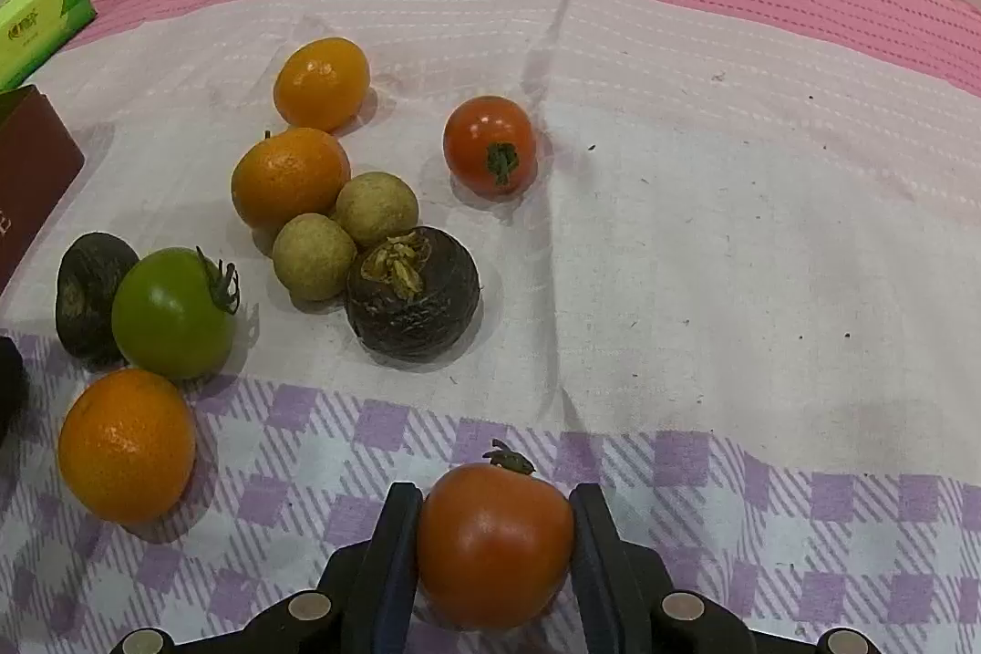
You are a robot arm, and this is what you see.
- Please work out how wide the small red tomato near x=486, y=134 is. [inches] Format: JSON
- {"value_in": 1.1}
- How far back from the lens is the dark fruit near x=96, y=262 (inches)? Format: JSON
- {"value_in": 5.6}
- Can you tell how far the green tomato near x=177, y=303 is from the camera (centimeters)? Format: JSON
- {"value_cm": 13.0}
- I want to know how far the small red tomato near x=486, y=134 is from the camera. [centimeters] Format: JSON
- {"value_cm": 15.8}
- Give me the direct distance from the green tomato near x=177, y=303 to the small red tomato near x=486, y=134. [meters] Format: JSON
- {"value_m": 0.099}
